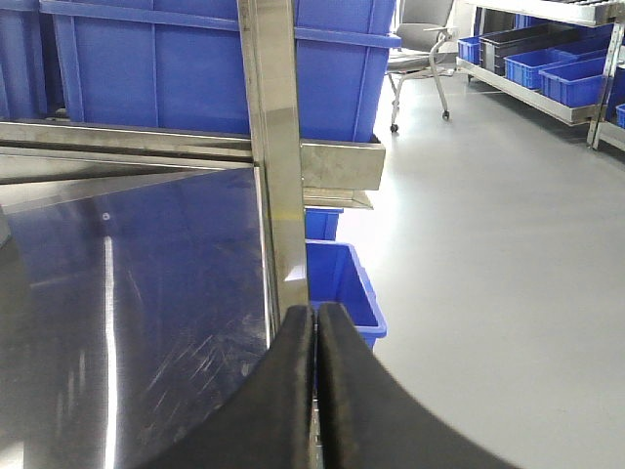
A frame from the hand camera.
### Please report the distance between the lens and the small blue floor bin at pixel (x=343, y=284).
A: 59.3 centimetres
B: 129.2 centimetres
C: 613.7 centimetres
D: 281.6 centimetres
B

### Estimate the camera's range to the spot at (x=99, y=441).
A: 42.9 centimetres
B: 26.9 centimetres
B

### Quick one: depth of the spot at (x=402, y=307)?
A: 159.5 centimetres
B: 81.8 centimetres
A

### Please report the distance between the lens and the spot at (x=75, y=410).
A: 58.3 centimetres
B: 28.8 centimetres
B

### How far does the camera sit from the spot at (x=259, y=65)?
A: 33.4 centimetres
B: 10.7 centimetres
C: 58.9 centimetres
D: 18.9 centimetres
C

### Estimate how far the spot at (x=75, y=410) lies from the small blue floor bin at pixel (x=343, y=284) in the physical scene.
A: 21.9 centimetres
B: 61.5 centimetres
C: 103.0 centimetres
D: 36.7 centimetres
C

